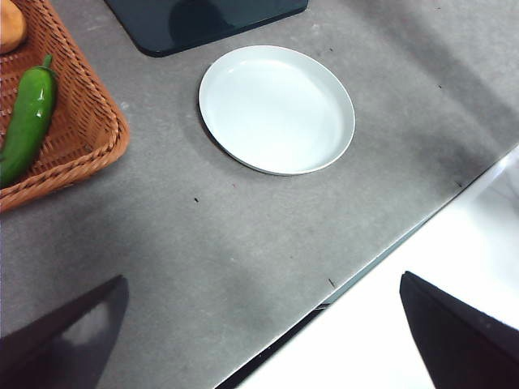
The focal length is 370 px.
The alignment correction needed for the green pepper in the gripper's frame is 21 cm left and 3 cm up.
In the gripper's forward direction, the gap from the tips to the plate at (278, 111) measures 34 cm.
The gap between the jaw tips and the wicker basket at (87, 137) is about 30 cm.
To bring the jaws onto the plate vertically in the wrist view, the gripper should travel 1 cm up.
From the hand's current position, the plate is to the right.
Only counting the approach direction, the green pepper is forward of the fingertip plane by 24 cm.
